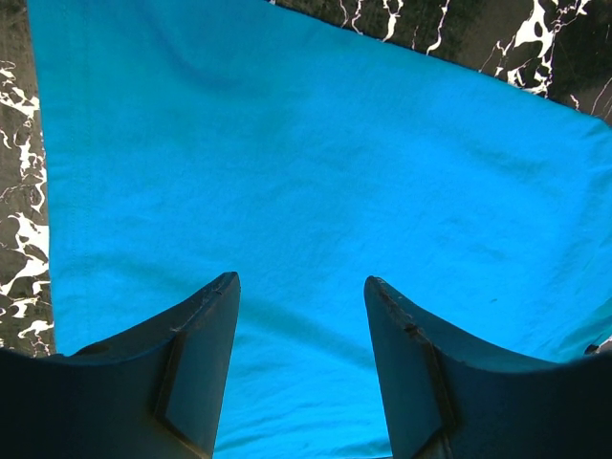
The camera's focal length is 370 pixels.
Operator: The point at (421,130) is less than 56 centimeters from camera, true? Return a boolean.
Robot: True
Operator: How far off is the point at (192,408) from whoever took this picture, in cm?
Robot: 8.8
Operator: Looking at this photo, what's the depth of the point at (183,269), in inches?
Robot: 9.4
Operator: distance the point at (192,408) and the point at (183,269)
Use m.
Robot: 0.161
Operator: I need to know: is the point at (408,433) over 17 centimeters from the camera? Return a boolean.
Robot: False
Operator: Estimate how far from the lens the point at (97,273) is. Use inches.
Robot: 8.8
